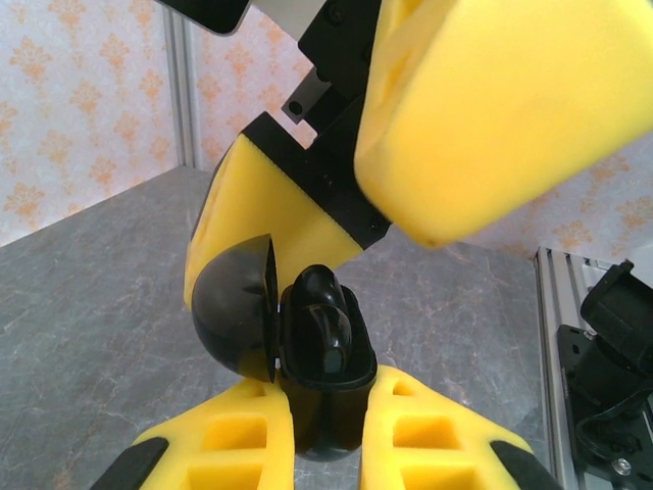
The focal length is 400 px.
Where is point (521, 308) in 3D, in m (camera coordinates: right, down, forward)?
(0.271, 0.085, 0.540)

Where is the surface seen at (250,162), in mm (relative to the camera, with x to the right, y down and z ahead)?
(-22, -26, 127)

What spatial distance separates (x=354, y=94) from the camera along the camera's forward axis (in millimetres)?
124

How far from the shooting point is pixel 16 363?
393mm

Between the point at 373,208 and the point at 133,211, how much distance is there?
2.004 ft

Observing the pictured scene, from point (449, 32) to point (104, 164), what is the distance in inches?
30.87

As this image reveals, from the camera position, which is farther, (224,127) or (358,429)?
(224,127)

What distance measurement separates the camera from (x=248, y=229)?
0.12 meters

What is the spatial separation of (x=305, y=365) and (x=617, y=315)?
0.39m

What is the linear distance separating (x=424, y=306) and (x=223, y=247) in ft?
1.48

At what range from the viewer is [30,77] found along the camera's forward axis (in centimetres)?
55.5

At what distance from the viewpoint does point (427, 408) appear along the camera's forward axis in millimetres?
70

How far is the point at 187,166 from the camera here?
842 millimetres

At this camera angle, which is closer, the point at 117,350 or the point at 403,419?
the point at 403,419

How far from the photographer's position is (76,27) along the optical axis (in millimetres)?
594

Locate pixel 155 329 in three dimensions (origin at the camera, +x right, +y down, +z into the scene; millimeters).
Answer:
(-186, 94, 449)

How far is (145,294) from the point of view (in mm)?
496

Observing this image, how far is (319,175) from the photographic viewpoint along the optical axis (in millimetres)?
142

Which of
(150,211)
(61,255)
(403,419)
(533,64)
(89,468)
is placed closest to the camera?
(533,64)

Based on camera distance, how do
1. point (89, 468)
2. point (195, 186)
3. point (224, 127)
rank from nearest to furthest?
point (89, 468) < point (195, 186) < point (224, 127)

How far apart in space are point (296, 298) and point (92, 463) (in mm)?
333

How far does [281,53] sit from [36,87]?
382mm

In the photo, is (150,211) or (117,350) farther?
(150,211)
